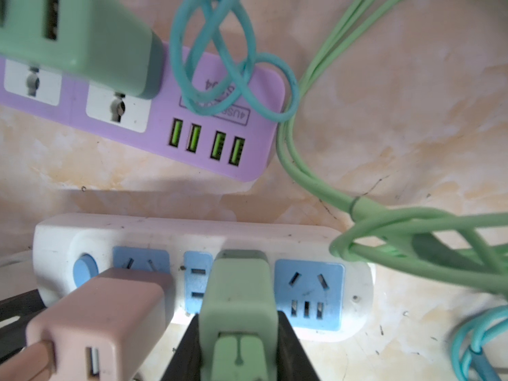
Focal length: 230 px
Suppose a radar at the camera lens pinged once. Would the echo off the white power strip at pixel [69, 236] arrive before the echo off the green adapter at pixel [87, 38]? No.
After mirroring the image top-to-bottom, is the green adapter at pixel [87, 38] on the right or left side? Left.
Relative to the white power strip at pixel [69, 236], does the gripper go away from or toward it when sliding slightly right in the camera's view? Away from.
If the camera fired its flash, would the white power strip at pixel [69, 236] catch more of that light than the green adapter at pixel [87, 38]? No.
